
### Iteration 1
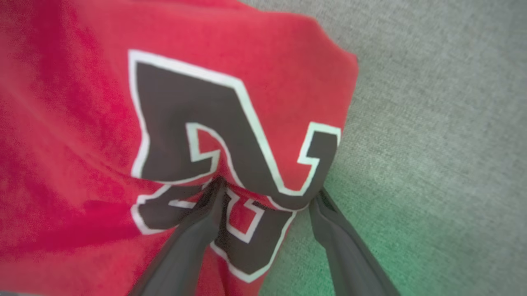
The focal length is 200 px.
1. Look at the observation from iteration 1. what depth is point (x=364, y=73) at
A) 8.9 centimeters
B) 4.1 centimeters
A)

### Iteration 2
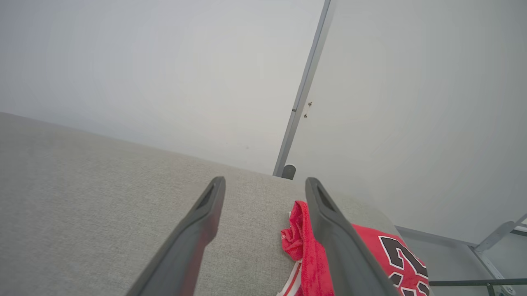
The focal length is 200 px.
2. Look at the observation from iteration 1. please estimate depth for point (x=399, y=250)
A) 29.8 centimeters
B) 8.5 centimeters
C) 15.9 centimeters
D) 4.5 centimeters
B)
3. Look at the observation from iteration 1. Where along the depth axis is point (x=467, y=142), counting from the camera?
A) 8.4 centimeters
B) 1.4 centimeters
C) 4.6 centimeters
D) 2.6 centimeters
A)

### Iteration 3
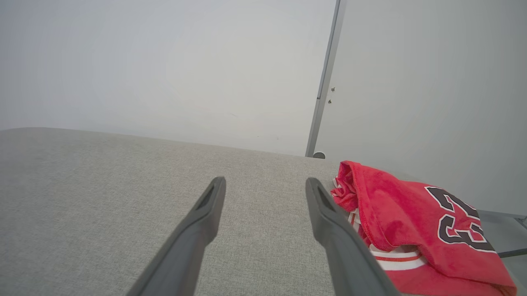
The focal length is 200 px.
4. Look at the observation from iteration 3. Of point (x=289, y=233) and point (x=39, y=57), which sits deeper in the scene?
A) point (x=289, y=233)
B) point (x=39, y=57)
B)
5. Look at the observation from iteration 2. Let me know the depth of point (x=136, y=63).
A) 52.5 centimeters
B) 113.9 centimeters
A)
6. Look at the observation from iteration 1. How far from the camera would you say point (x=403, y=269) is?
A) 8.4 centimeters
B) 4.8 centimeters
A)
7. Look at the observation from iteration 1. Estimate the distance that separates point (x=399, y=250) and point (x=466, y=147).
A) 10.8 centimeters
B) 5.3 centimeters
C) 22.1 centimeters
B)
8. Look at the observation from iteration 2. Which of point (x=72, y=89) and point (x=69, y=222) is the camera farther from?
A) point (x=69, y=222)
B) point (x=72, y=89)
B)
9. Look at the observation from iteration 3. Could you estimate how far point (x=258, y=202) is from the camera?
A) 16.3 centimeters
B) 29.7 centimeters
B)
